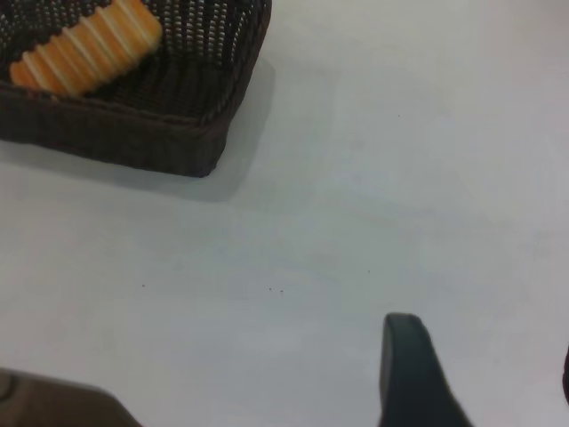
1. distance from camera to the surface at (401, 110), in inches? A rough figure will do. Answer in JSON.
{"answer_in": 23}
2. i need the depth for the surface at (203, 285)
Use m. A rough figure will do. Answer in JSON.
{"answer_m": 0.47}
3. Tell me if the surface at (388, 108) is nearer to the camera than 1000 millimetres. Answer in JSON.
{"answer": true}
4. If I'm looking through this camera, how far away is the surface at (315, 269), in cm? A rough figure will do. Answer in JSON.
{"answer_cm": 48}
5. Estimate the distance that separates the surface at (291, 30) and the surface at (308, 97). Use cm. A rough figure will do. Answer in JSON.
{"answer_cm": 10}
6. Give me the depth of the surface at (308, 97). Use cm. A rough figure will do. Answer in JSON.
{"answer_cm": 58}
